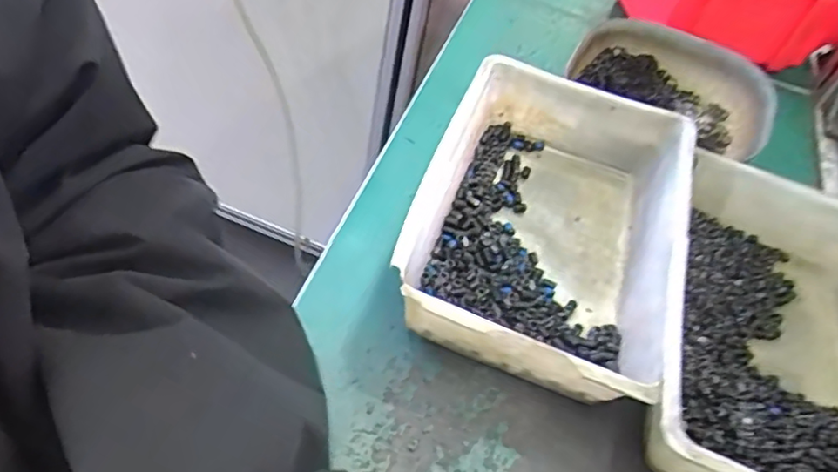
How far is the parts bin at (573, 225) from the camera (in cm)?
36.2
